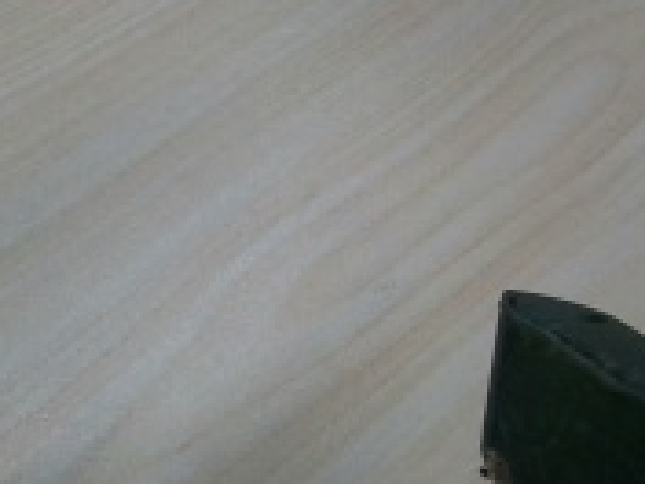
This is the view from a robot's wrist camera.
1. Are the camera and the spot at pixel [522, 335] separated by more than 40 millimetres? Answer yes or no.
Yes
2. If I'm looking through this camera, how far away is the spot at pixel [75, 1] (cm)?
17.5 centimetres from the camera.
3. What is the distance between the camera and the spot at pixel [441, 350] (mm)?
Around 149 millimetres.
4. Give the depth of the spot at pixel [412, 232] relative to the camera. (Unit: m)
Depth: 0.162 metres.
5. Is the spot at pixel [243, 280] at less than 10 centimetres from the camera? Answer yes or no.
No
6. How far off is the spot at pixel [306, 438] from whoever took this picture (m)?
0.134 metres.
